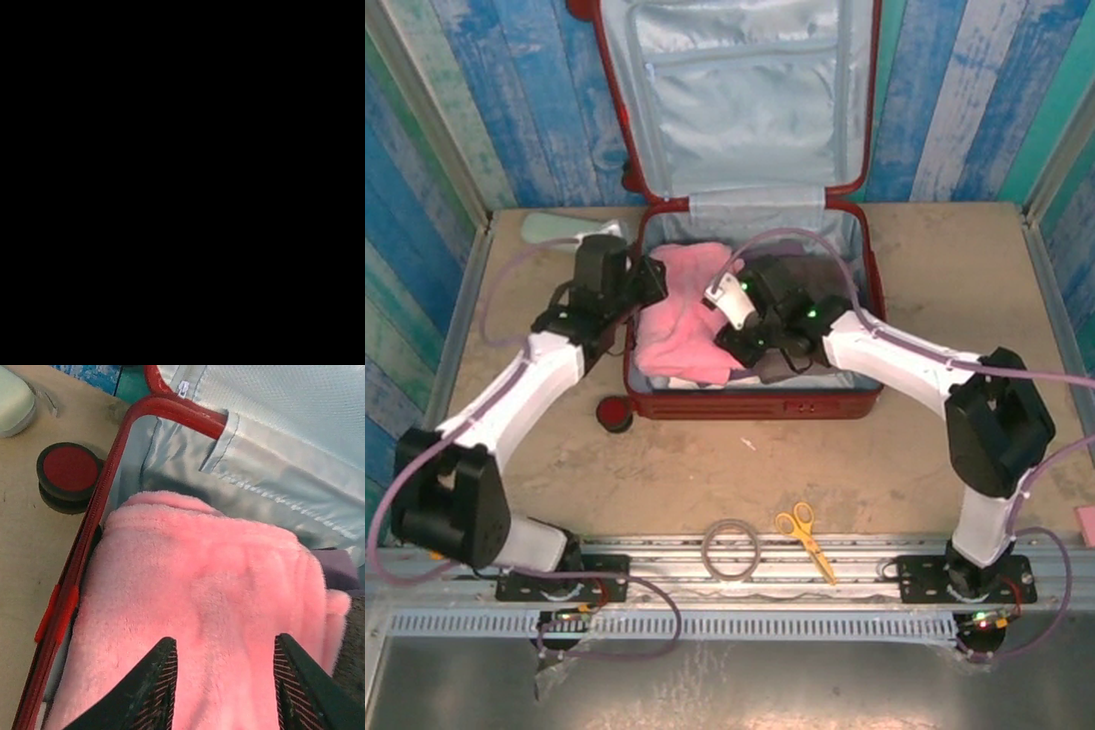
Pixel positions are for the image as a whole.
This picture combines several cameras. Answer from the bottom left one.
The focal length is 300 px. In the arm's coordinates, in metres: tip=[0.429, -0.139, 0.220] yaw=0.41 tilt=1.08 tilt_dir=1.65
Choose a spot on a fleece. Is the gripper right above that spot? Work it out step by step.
Fleece: pixel (208, 585)
Going straight down, the gripper lands at: (101, 691)
Error right in the picture ≈ 0.035 m
Error up in the picture ≈ 0.059 m
Picture right, in the arm's axes = (cos(yaw), sin(yaw)) = (cos(0.41), sin(0.41)) = (0.917, 0.399)
Picture up, in the arm's axes = (-sin(yaw), cos(yaw)) = (-0.399, 0.917)
Move = error right × picture right + error up × picture up = 0.035 × (0.917, 0.399) + 0.059 × (-0.399, 0.917) = (0.009, 0.068) m
Target = tip + move = (0.429, -0.139) + (0.009, 0.068) = (0.438, -0.071) m
Length of the move = √(0.009² + 0.068²) = 0.069 m
Lined up (within 0.02 m)? 0.069 ≥ 0.02, so no
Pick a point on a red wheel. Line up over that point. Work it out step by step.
Red wheel: pixel (69, 471)
Going straight down, the gripper lands at: (101, 691)
Error right in the picture ≈ -0.072 m
Error up in the picture ≈ 0.174 m
Picture right, in the arm's axes = (cos(yaw), sin(yaw)) = (cos(0.41), sin(0.41)) = (0.917, 0.399)
Picture up, in the arm's axes = (-sin(yaw), cos(yaw)) = (-0.399, 0.917)
Move = error right × picture right + error up × picture up = -0.072 × (0.917, 0.399) + 0.174 × (-0.399, 0.917) = (-0.135, 0.131) m
Target = tip + move = (0.429, -0.139) + (-0.135, 0.131) = (0.294, -0.008) m
Length of the move = √((-0.135)² + 0.131²) = 0.188 m
Lined up to begin with (within 0.02 m)? 0.188 ≥ 0.02, so no
